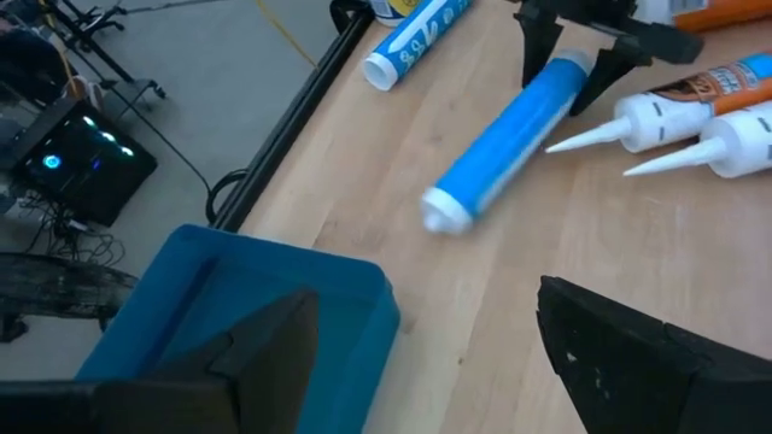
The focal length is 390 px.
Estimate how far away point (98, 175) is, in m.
2.104
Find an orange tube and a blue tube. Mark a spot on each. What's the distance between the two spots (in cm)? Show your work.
Orange tube: at (692, 19), depth ≈ 37.5 cm
Blue tube: at (454, 203), depth ≈ 32.3 cm
Offset across the image ≈ 30.1 cm
Depth offset = 37.5 - 32.3 = 5.2 cm
Total distance = √(offset across the image² + depth offset²) = √(30.1² + 5.2²) = 30.5 cm
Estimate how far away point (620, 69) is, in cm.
33.8
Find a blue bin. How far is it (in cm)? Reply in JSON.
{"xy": [218, 273], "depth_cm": 43.4}
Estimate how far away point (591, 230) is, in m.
0.326
